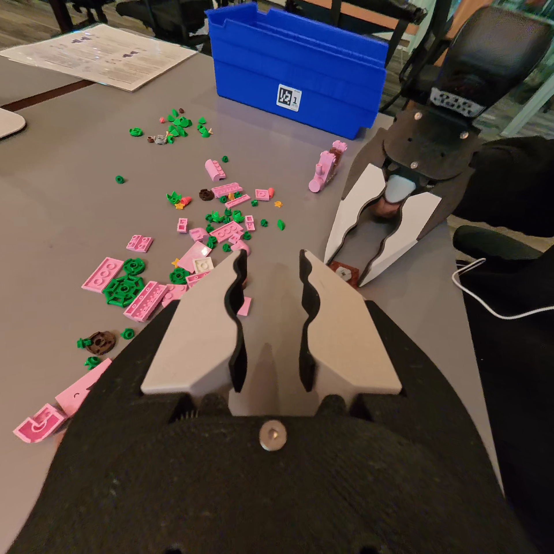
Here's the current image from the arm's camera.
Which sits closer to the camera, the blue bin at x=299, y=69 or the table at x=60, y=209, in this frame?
the table
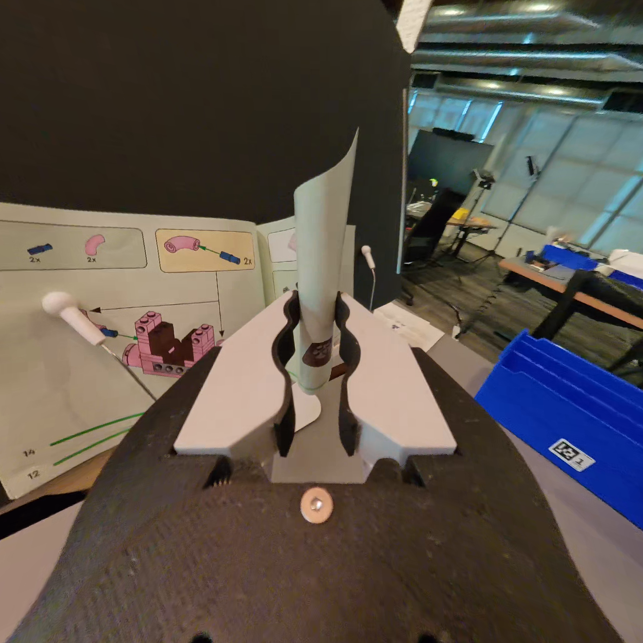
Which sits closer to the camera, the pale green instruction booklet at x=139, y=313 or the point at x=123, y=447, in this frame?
the point at x=123, y=447
